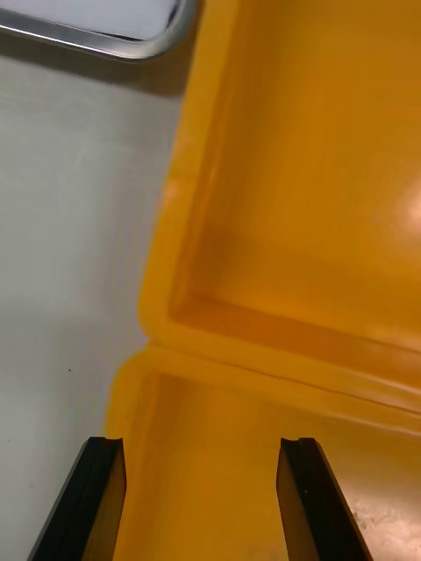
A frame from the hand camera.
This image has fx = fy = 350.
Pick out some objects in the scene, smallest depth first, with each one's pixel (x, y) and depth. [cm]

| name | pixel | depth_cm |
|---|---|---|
| metal tray | [103, 45] | 21.4 |
| yellow plastic bin | [288, 242] | 24.3 |
| yellow plastic bin | [202, 437] | 27.1 |

